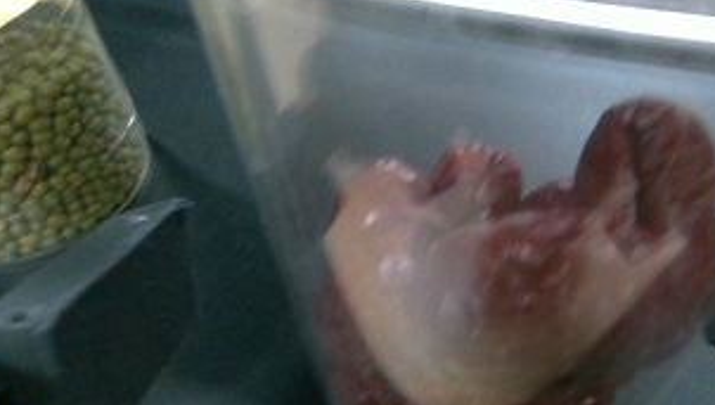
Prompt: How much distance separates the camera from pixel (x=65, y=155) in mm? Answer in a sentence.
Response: From the viewpoint of this photo, pixel (x=65, y=155) is 136mm away.

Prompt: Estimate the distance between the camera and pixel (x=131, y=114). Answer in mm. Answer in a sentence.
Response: Pixel (x=131, y=114) sits 161mm from the camera.

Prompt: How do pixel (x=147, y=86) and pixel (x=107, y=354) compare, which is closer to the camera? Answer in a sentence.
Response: Between pixel (x=107, y=354) and pixel (x=147, y=86), the nearer to the camera turns out to be pixel (x=107, y=354).

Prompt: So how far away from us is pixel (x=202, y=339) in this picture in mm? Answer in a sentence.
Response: Looking through the camera, pixel (x=202, y=339) is about 128mm away.

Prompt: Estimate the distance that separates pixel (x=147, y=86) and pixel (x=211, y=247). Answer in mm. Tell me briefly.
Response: Straight-line distance, pixel (x=147, y=86) to pixel (x=211, y=247): 87mm.

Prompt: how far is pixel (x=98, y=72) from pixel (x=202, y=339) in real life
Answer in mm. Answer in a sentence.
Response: Pixel (x=98, y=72) lies at a distance from pixel (x=202, y=339) of about 76mm.

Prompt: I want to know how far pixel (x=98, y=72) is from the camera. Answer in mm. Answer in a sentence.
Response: The camera's distance to pixel (x=98, y=72) comes out to 141mm.

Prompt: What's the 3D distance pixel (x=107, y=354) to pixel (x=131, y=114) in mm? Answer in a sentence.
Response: The segment joining pixel (x=107, y=354) and pixel (x=131, y=114) has a length of 109mm.

